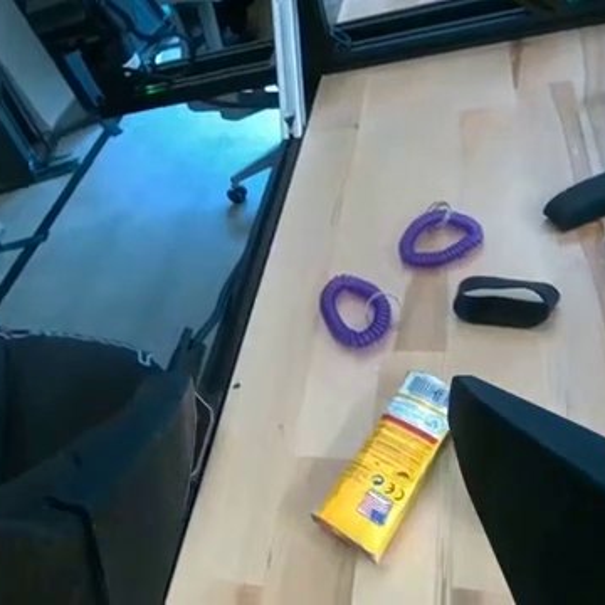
Judging by the image, how wide do you think the purple coil near (347, 284) is?

Roughly 1.6 in

what's the real distance the purple coil near (347, 284) to the yellow box near (365, 506)

Roughly 6.0 in

Hey, which is nearer the camera, the yellow box near (365, 506) or the purple coil near (347, 284)?

The yellow box

